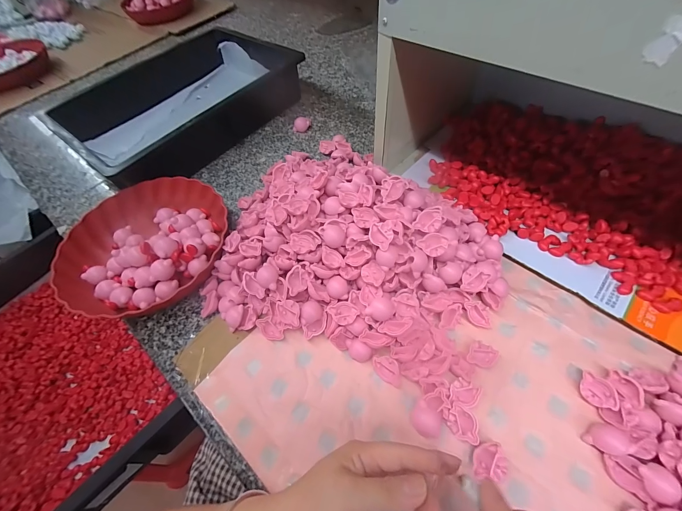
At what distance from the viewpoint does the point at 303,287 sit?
36.3 centimetres

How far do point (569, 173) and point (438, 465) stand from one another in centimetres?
44.0

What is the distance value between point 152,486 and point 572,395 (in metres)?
0.966

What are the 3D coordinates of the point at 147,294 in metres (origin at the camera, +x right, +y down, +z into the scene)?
(-0.262, 0.053, 0.390)

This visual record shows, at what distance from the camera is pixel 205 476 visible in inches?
16.27

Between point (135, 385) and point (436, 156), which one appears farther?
point (135, 385)

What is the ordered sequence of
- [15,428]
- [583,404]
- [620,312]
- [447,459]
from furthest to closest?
1. [15,428]
2. [620,312]
3. [583,404]
4. [447,459]

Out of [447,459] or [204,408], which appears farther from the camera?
[204,408]

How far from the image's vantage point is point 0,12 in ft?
3.116

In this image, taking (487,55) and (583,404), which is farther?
(583,404)

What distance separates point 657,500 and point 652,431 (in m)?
0.056

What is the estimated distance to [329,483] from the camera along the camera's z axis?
0.662 feet

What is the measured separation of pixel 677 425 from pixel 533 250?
0.703 ft

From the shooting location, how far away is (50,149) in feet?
2.080

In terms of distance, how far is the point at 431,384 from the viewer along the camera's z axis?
1.010ft

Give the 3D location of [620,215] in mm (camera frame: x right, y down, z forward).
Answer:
(372, -53, 383)

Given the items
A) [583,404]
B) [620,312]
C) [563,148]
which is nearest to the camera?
[583,404]

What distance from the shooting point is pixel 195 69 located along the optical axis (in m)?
0.693

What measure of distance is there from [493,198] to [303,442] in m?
0.407

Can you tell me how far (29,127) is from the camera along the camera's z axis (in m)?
0.658

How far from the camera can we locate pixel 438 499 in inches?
7.92

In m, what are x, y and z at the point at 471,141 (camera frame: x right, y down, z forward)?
(0.224, -0.196, 0.494)

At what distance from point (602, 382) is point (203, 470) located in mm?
518
